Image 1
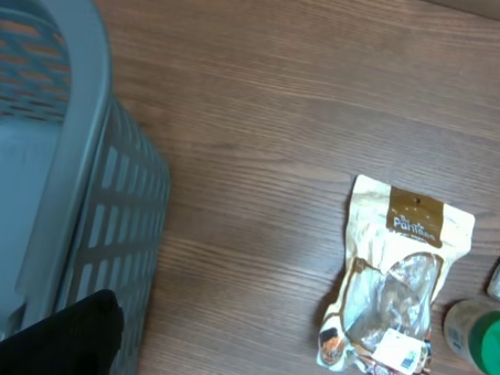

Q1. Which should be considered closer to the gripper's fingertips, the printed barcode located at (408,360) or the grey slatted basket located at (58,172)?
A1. grey slatted basket

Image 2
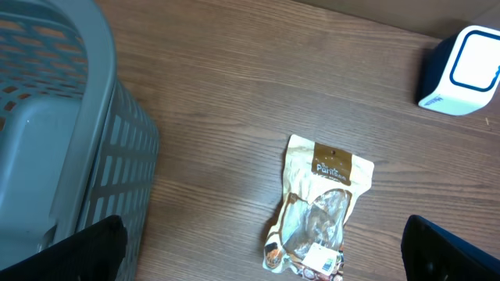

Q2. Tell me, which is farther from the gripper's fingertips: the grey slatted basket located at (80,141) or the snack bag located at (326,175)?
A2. snack bag

